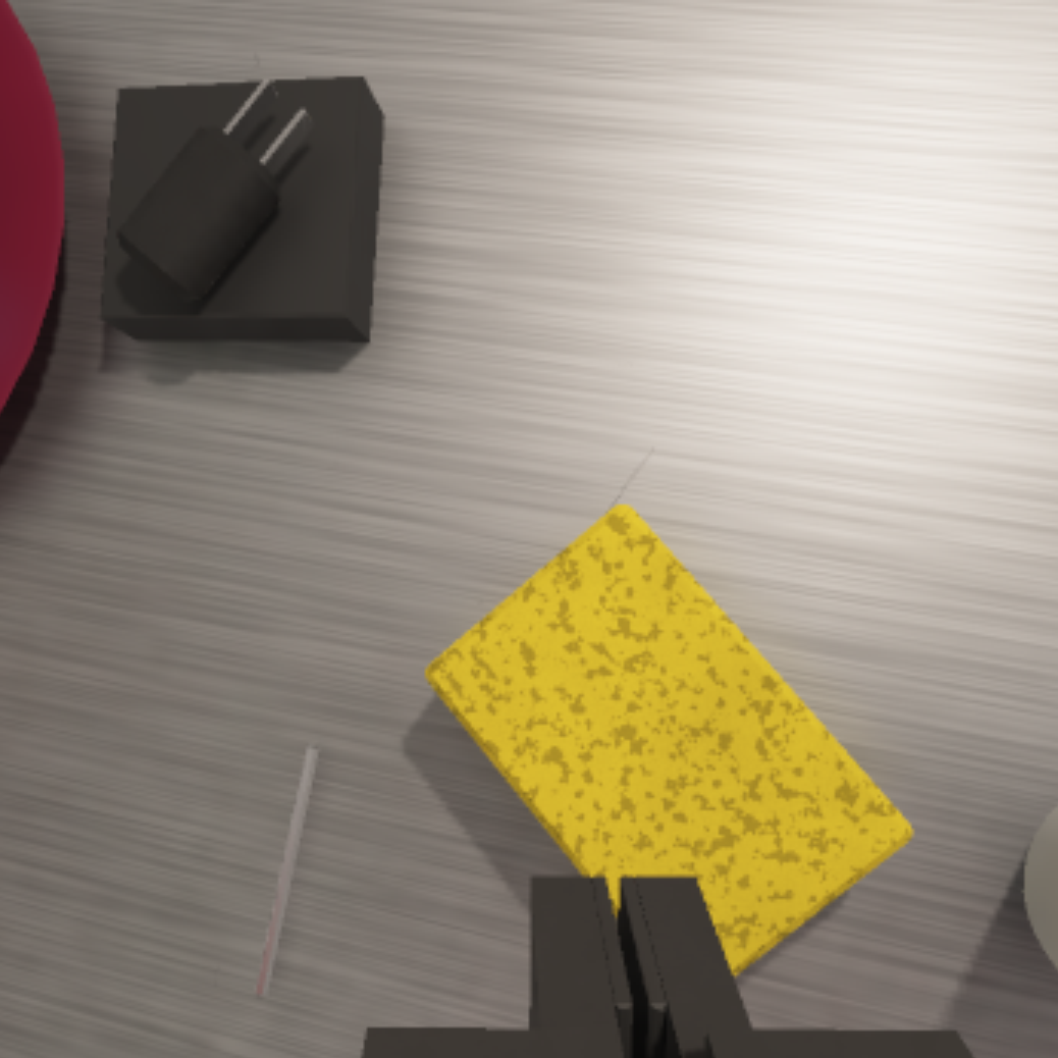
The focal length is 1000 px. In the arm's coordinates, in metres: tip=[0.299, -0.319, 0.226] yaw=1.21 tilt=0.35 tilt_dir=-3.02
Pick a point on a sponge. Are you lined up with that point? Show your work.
Sponge: pixel (665, 738)
Spot straight below the gripper: (641, 776)
Gap right in the image ≈ 0.004 m
Gap up in the image ≈ 0.008 m
Image right, in the arm's axes = (cos(yaw), sin(yaw)) = (cos(1.21), sin(1.21)) = (0.353, 0.936)
Image up, in the arm's axes = (-sin(yaw), cos(yaw)) = (-0.936, 0.353)
Move = gap right × image right + gap up × image up = 0.004 × (0.353, 0.936) + 0.008 × (-0.936, 0.353) = (-0.006, 0.007) m
Goal = tip + move = (0.299, -0.319) + (-0.006, 0.007) = (0.293, -0.312) m
Distance to move = √((-0.006)² + 0.007²) = 0.009 m
Lined up (within 0.02 m)? 0.009 < 0.02, so yes
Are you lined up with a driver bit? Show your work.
Driver bit: pixel (285, 869)
Spot straight below the gripper: (641, 776)
Gap right in the image ≈ -0.093 m
Gap up in the image ≈ -0.030 m
Image right, in the arm's axes = (cos(yaw), sin(yaw)) = (cos(1.21), sin(1.21)) = (0.353, 0.936)
Image up, in the arm's axes = (-sin(yaw), cos(yaw)) = (-0.936, 0.353)
Move = gap right × image right + gap up × image up = -0.093 × (0.353, 0.936) + (-0.030) × (-0.936, 0.353) = (-0.005, -0.098) m
Goal = tip + move = (0.299, -0.319) + (-0.005, -0.098) = (0.294, -0.417) m
Distance to move = √((-0.005)² + (-0.098)²) = 0.098 m
Lined up (within 0.02 m)? 0.098 ≥ 0.02, so no
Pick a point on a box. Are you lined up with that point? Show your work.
Box: pixel (292, 249)
Spot straight below the gripper: (641, 776)
Gap right in the image ≈ -0.086 m
Gap up in the image ≈ 0.129 m
Image right, in the arm's axes = (cos(yaw), sin(yaw)) = (cos(1.21), sin(1.21)) = (0.353, 0.936)
Image up, in the arm's axes = (-sin(yaw), cos(yaw)) = (-0.936, 0.353)
Move = gap right × image right + gap up × image up = -0.086 × (0.353, 0.936) + 0.129 × (-0.936, 0.353) = (-0.151, -0.035) m
Goal = tip + move = (0.299, -0.319) + (-0.151, -0.035) = (0.148, -0.354) m
Distance to move = √((-0.151)² + (-0.035)²) = 0.155 m
Lined up (within 0.02 m)? 0.155 ≥ 0.02, so no
